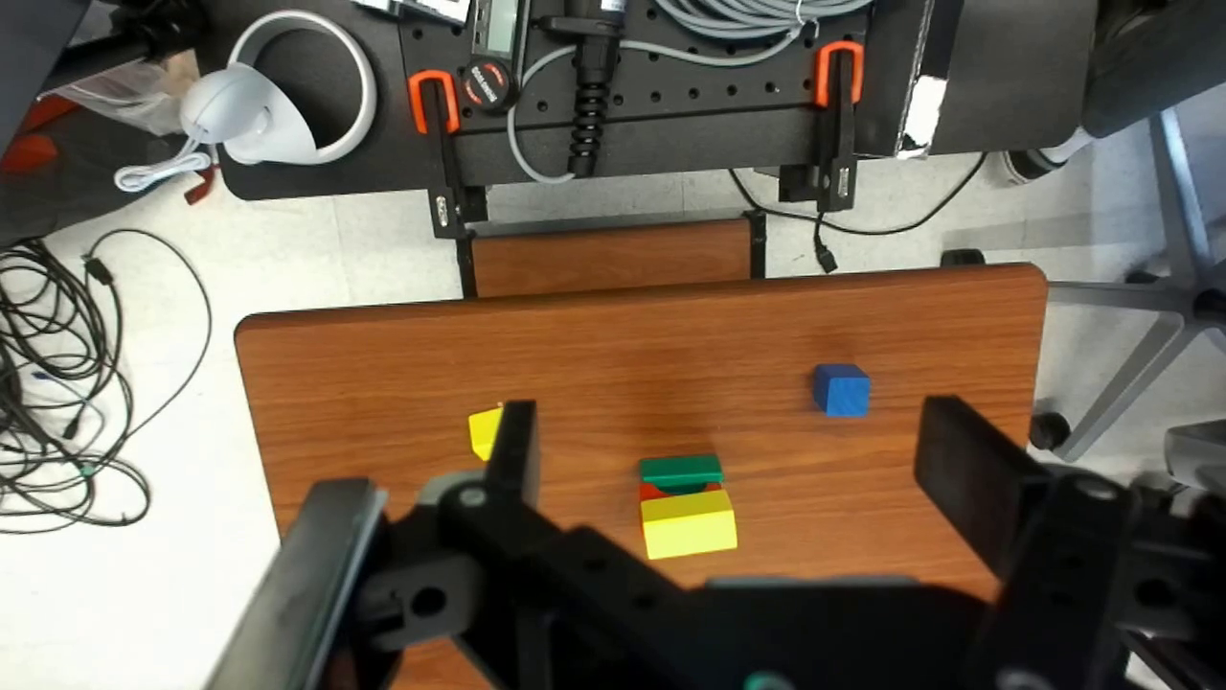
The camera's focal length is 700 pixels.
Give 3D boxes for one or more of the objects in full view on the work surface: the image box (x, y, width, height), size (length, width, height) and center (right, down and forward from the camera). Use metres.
1. blue cube: [813, 364, 57, 53]; [0.032, 0.030, 0.034]; [0.165, 0.031, 0.514] m
2. green block: [640, 455, 83, 36]; [0.057, 0.014, 0.027]; [0.052, 0.095, 0.536] m

